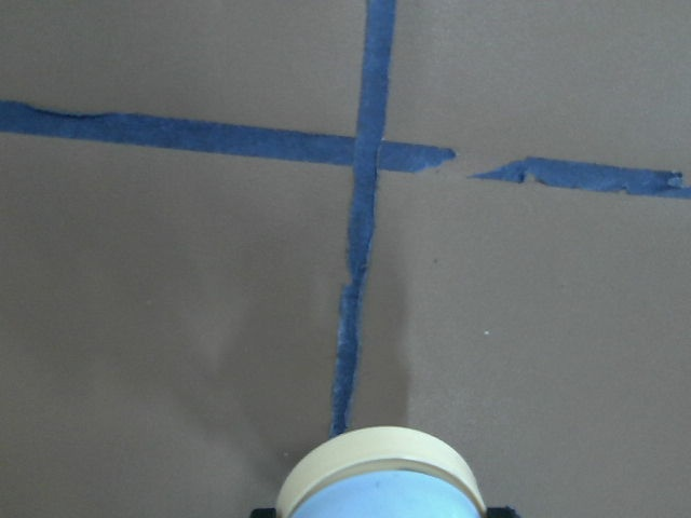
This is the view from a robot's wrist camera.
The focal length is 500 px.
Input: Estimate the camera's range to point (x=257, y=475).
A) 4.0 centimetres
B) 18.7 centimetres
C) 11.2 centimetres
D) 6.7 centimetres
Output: B
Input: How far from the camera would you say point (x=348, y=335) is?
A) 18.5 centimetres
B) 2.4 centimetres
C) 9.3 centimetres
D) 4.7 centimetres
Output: A
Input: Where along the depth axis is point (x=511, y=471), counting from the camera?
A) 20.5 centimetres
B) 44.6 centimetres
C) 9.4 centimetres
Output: A
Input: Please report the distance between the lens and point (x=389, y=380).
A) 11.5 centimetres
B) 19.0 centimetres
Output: B
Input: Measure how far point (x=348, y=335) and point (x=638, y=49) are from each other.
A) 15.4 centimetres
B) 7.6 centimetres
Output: A
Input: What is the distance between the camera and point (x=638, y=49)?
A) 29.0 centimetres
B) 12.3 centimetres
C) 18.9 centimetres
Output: C
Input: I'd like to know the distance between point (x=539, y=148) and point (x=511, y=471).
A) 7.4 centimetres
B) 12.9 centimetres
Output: B
